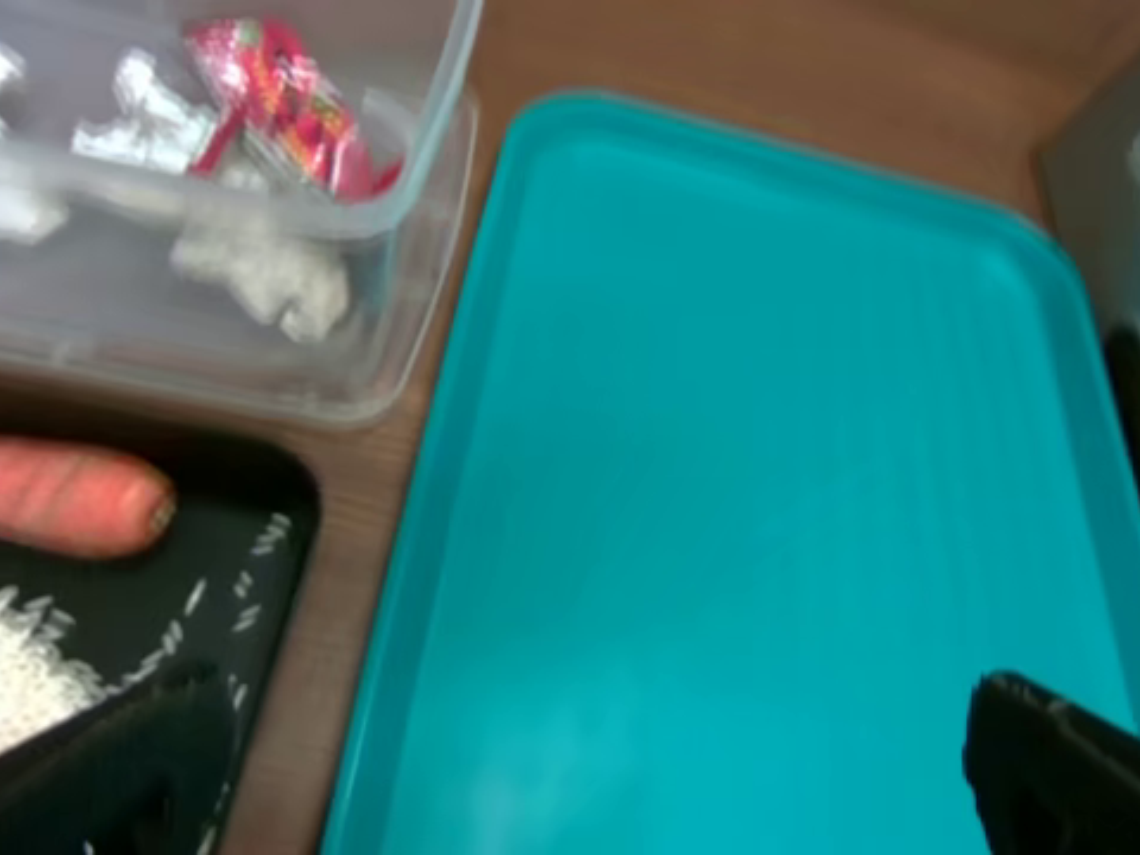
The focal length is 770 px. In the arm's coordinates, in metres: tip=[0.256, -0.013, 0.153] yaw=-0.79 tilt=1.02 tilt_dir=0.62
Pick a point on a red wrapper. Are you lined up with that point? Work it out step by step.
Red wrapper: pixel (276, 93)
Spot straight below the gripper: (462, 814)
Offset right in the image ~ -0.107 m
Offset up in the image ~ 0.263 m
Image right, in the arm's axes = (cos(yaw), sin(yaw)) = (cos(-0.79), sin(-0.79)) = (0.704, -0.710)
Image up, in the arm's axes = (-sin(yaw), cos(yaw)) = (0.710, 0.704)
Move = offset right * image right + offset up * image up = -0.107 * (0.704, -0.710) + 0.263 * (0.710, 0.704) = (0.111, 0.261) m
Goal = tip + move = (0.256, -0.013) + (0.111, 0.261) = (0.367, 0.248) m
Length of the move = sqrt(0.111**2 + 0.261**2) = 0.284 m
Lined up (within 0.02 m)? 0.284 >= 0.02, so no
